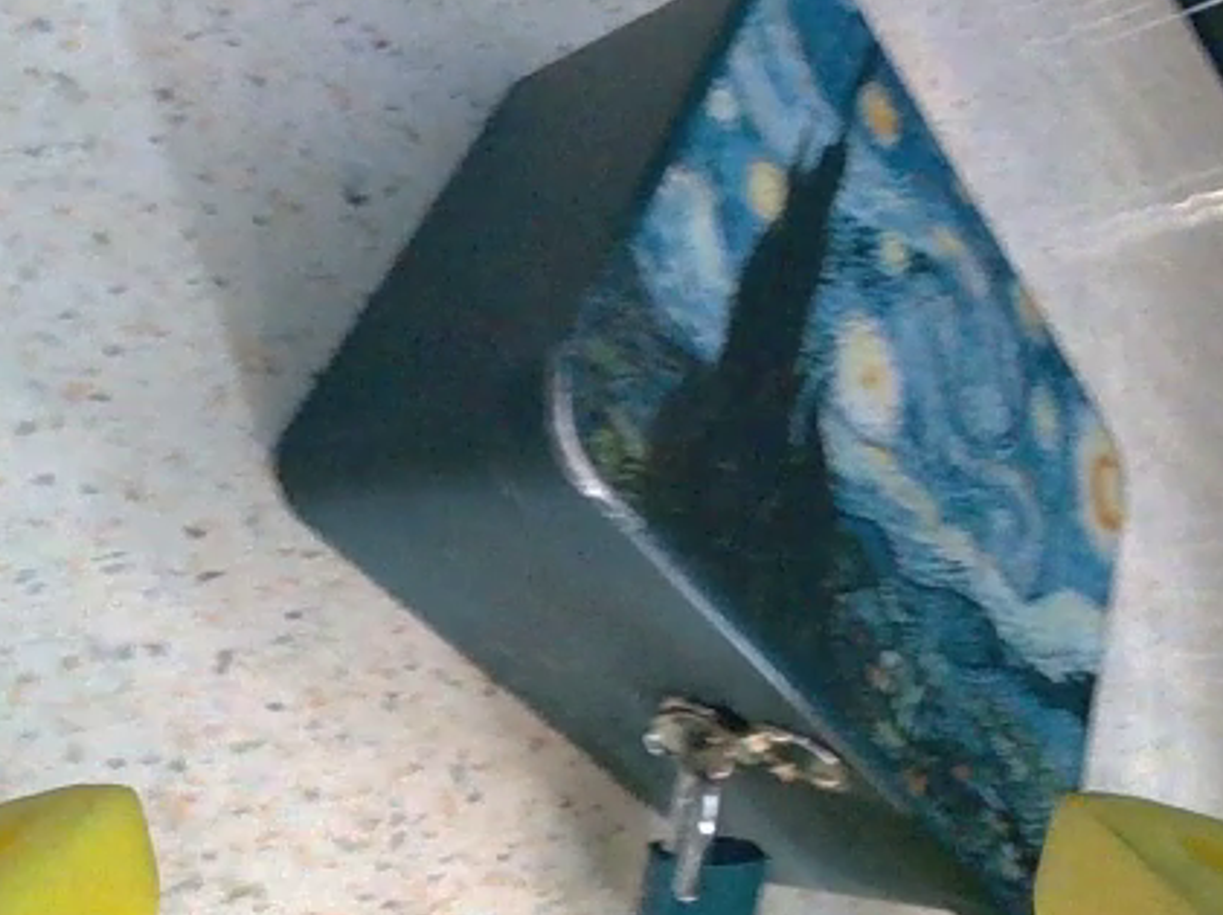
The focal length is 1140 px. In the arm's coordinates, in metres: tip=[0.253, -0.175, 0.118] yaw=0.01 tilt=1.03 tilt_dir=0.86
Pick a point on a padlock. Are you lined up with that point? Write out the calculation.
Padlock: at (692, 904)
Spot straight below the gripper: (51, 777)
Gap right in the picture ≈ 0.107 m
Gap up in the picture ≈ -0.026 m
Picture right, in the arm's axes = (cos(yaw), sin(yaw)) = (cos(0.01), sin(0.01)) = (1.000, 0.010)
Picture up, in the arm's axes = (-sin(yaw), cos(yaw)) = (-0.010, 1.000)
Move = gap right · picture right + gap up · picture up = 0.107 · (1.000, 0.010) + (-0.026) · (-0.010, 1.000) = (0.107, -0.025) m
Goal = tip + move = (0.253, -0.175) + (0.107, -0.025) = (0.360, -0.200) m
Length of the move = √(0.107² + (-0.025)²) = 0.110 m
Lined up (within 0.02 m)? 0.110 ≥ 0.02, so no
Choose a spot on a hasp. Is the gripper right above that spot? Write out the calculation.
Hasp: at (739, 750)
Spot straight below the gripper: (51, 777)
Gap right in the picture ≈ 0.094 m
Gap up in the picture ≈ 0.003 m
Picture right, in the arm's axes = (cos(yaw), sin(yaw)) = (cos(0.01), sin(0.01)) = (1.000, 0.010)
Picture up, in the arm's axes = (-sin(yaw), cos(yaw)) = (-0.010, 1.000)
Move = gap right · picture right + gap up · picture up = 0.094 · (1.000, 0.010) + 0.003 · (-0.010, 1.000) = (0.094, 0.004) m
Goal = tip + move = (0.253, -0.175) + (0.094, 0.004) = (0.347, -0.171) m
Length of the move = √(0.094² + 0.004²) = 0.094 m
Lined up (within 0.02 m)? 0.094 ≥ 0.02, so no
